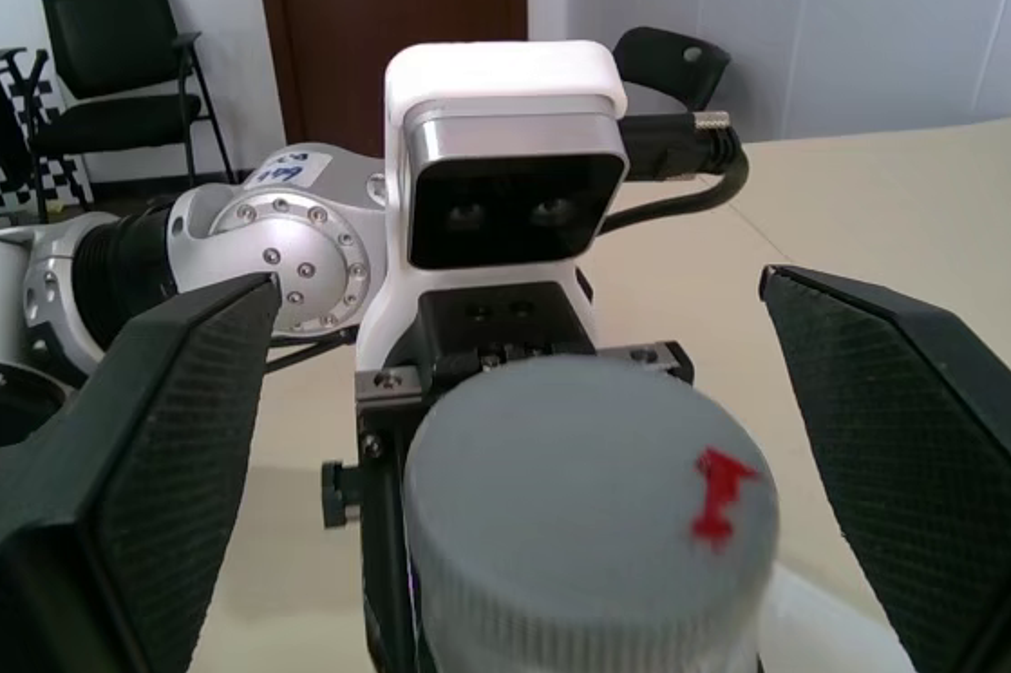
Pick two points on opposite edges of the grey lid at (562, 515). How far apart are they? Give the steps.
Physical size ≈ 4.1 cm
Opposite edges: (406, 515), (776, 515)
Apparent size = 776 - 406 = 370 px
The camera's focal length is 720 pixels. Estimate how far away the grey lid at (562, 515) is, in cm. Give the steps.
Depth = focal length × physical size / apparent size = 720 × 4.1 / 370 = 8.0 cm
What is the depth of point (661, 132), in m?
0.168
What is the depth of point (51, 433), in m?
0.062
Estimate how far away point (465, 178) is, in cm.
13.2
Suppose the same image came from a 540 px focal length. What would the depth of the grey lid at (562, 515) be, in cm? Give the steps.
Depth = focal length × physical size / apparent size = 540 × 4.1 / 370 = 6.0 cm
